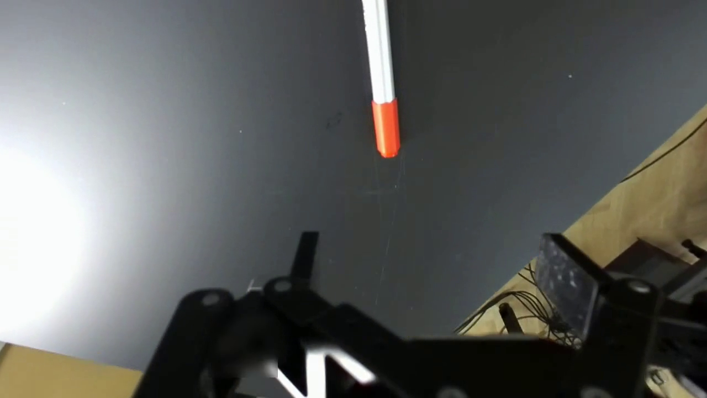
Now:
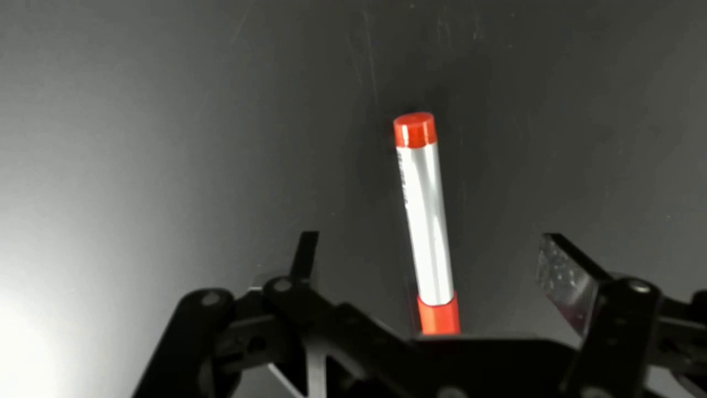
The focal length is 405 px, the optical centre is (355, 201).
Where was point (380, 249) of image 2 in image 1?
[348, 65]
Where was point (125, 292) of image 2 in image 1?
[186, 79]
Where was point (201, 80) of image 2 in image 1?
out of view
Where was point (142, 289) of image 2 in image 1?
[197, 79]
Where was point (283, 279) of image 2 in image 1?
on the gripper
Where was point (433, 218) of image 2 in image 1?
[381, 39]
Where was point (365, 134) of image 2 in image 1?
out of view
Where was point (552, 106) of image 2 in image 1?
out of view
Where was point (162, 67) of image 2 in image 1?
out of view
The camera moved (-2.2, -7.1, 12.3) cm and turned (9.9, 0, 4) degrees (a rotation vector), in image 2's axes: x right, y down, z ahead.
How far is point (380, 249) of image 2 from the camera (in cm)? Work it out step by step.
Same point in image 1: (348, 65)
Lens distortion: small
With the camera's turn undone = (348, 65) rotated by (-9.9, 0, -4) degrees = (342, 140)
Parallax in y = 140 - 249 = -109 px
Pixels from centre = 140 - 201 = -61 px
Depth = (focal length × move down - pixels from centre × move ahead) / parallax = (405 × (-7.1) - (-61) × 12.3) / (-109) = (-2875.5 - (-750.3)) / (-109) = -2125.2 / (-109) = 19.5 cm
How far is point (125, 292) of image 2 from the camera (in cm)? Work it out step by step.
Same point in image 1: (186, 79)
Lens distortion: small
With the camera's turn undone = (186, 79) rotated by (-9.9, 0, -4) degrees = (186, 164)
Parallax in y = 164 - 292 = -128 px
Pixels from centre = 164 - 201 = -37 px
Depth = (focal length × move down - pixels from centre × move ahead) / parallax = (405 × (-7.1) - (-37) × 12.3) / (-128) = (-2875.5 - (-455.1)) / (-128) = -2420.4 / (-128) = 18.9 cm
